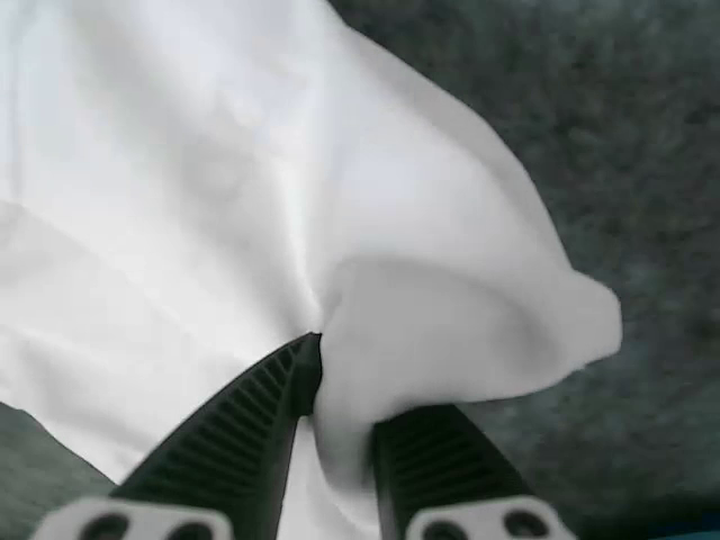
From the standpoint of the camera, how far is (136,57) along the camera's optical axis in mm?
124

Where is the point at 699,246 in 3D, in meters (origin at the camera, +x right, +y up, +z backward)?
(0.101, 0.007, -0.157)

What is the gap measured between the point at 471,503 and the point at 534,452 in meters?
0.14

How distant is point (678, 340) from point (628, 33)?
0.10 meters

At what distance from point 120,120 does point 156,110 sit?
0.01m

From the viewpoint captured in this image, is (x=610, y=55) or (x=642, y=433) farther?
(x=642, y=433)

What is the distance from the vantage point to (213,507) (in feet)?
0.26

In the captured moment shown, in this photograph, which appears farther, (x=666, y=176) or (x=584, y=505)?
(x=584, y=505)

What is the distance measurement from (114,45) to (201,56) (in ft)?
0.07

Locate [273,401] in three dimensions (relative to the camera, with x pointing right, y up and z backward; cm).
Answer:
(-2.0, -2.7, -10.4)

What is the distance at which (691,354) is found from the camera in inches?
6.99

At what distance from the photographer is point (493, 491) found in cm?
8.3

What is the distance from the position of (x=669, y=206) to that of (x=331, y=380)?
11.2 cm

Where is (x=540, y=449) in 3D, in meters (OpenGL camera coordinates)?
(0.068, -0.072, -0.205)

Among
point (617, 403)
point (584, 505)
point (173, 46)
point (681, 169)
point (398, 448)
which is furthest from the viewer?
point (584, 505)

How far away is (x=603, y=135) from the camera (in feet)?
0.47

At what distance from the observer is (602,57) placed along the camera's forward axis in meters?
0.13

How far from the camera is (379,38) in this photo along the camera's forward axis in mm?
132

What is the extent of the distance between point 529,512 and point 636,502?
18.0 cm

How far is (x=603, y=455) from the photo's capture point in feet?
0.67

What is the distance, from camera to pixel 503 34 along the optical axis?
0.13m

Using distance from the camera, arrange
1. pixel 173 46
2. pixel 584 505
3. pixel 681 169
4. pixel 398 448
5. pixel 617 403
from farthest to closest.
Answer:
pixel 584 505 → pixel 617 403 → pixel 681 169 → pixel 173 46 → pixel 398 448

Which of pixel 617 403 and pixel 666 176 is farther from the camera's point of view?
pixel 617 403
